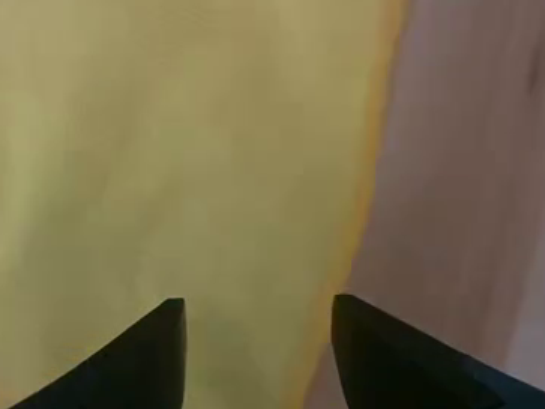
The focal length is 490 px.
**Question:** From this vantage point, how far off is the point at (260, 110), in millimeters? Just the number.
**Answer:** 128

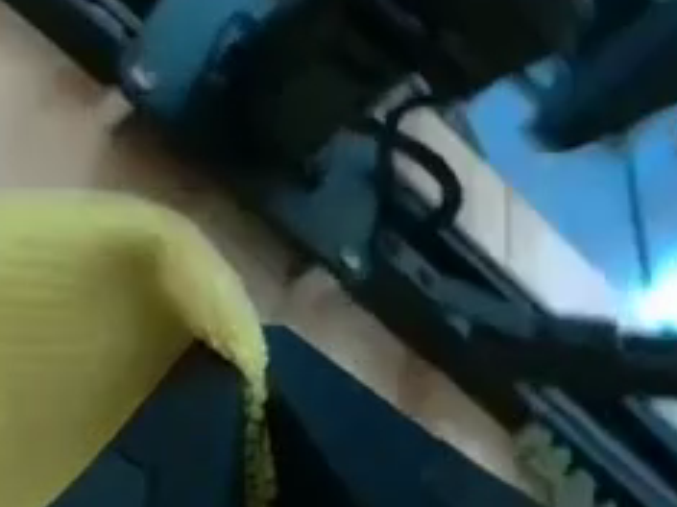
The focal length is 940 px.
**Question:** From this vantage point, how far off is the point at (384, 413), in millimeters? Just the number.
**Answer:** 83

